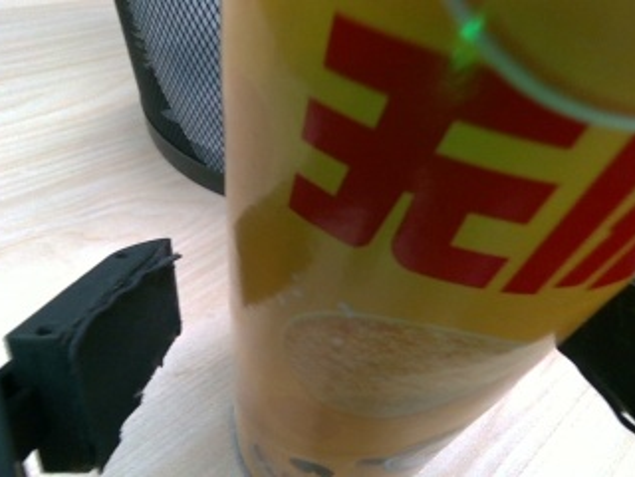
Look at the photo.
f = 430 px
Between pixel [503, 422] and pixel [364, 384], the nearer to the camera turns out to be pixel [364, 384].
Pixel [24, 265] sits 7.6 in from the camera.
Measured point to point, pixel [364, 384] and pixel [127, 60] are 12.8 in apart.
Between pixel [556, 384] and pixel [88, 384], the one lying at greater depth is pixel [556, 384].
Measured from the camera, pixel [397, 384] is 2.7 in away.
In camera coordinates, pixel [127, 60] has a depth of 12.4 in.
A straight line from pixel [556, 384] to pixel [397, 384] would be 6.0 in long.
